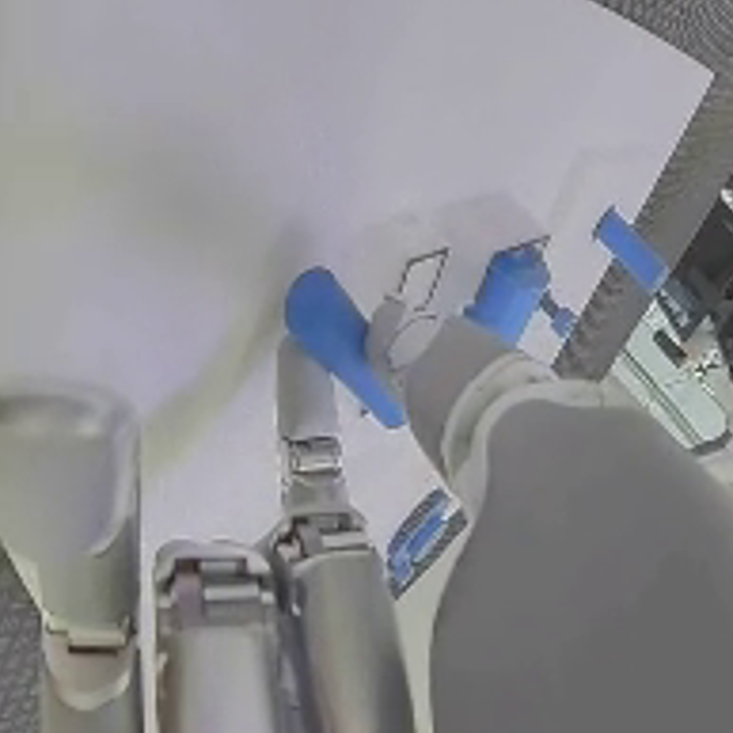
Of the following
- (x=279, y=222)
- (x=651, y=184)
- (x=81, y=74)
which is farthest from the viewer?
(x=651, y=184)

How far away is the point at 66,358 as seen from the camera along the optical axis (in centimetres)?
9.4

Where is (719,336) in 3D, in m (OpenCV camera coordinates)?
(1.261, -0.134, 1.575)

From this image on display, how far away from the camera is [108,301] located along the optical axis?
9.5 cm

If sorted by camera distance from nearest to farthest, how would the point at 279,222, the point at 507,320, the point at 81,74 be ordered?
the point at 81,74 < the point at 279,222 < the point at 507,320

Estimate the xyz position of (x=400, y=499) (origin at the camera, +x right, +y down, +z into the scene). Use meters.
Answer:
(0.022, 0.069, 0.325)

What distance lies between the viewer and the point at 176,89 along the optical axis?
3.26 inches

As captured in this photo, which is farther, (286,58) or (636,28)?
(636,28)

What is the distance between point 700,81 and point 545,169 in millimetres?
167

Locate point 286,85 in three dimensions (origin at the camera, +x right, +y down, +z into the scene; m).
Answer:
(-0.016, -0.045, 0.098)

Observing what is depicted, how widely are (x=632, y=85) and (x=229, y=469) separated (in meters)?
0.207

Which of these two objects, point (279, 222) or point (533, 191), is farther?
point (533, 191)

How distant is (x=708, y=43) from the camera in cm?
23.4

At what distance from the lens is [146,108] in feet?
0.266

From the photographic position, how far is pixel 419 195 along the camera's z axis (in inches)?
5.76

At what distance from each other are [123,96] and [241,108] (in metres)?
0.023

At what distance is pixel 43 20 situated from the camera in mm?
62

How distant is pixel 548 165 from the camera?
0.188 m

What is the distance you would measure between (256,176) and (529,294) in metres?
0.099

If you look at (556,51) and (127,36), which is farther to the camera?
(556,51)

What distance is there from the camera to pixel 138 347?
0.350 feet

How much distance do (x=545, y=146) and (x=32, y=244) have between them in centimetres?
16.4

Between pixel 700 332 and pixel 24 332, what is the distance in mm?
1989
